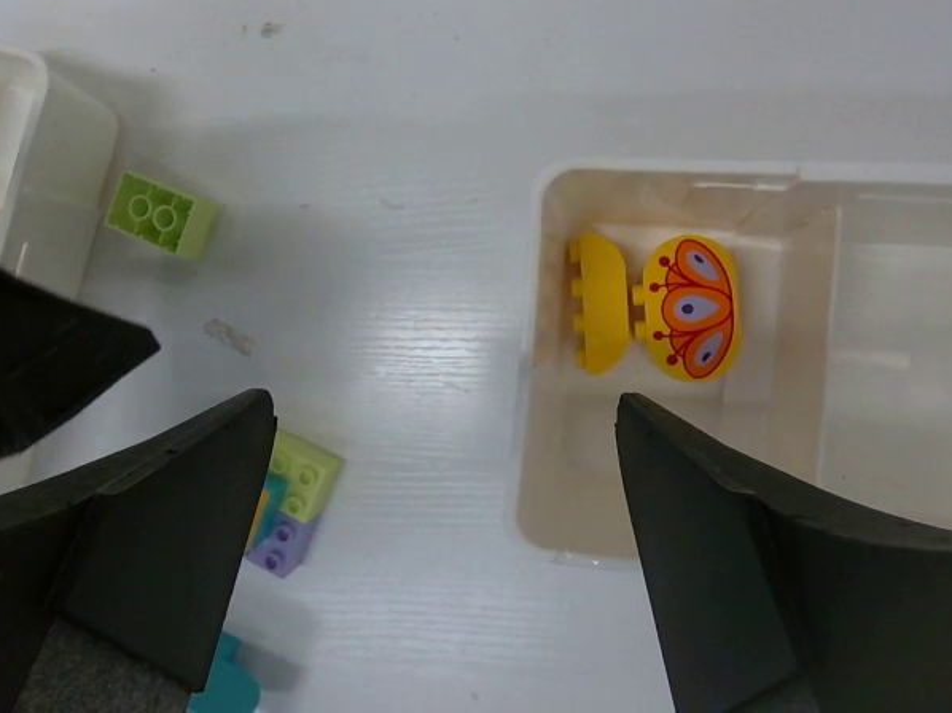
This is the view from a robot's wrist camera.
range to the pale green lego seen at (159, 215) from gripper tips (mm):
247
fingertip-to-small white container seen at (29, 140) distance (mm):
271
